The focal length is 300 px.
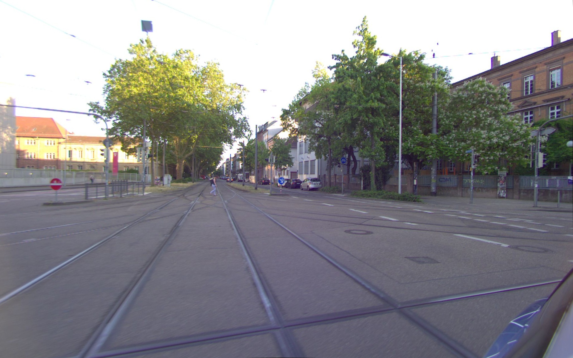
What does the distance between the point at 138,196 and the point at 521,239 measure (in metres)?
20.7

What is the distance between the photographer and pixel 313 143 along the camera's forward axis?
136 ft

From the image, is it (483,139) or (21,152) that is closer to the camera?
(483,139)

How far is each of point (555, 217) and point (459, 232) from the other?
6640 millimetres

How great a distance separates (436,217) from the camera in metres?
11.6

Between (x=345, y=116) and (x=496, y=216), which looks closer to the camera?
(x=496, y=216)

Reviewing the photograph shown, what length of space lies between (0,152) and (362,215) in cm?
7122

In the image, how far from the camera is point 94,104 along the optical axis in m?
30.9

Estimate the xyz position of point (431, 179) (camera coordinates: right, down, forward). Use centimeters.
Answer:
(1265, 30, 2519)

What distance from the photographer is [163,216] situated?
11301mm

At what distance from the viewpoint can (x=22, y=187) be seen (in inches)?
1306

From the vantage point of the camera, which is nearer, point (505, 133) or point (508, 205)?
point (508, 205)

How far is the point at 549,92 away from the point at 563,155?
31.9 feet

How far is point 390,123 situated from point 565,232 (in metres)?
22.3

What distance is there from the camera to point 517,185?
71.9ft

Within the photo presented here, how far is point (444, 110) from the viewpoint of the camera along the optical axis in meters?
25.0

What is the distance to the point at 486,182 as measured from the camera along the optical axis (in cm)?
2303

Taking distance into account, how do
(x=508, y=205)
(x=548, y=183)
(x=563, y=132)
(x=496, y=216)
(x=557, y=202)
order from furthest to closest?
1. (x=563, y=132)
2. (x=548, y=183)
3. (x=557, y=202)
4. (x=508, y=205)
5. (x=496, y=216)

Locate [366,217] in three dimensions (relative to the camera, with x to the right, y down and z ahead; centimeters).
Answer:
(322, 154, 1133)

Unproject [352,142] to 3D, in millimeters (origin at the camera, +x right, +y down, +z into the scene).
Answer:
(6210, -2846, 26151)

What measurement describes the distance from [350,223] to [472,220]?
4.71 meters

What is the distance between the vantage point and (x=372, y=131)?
23.6 m

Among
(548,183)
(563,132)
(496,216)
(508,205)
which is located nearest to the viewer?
(496,216)
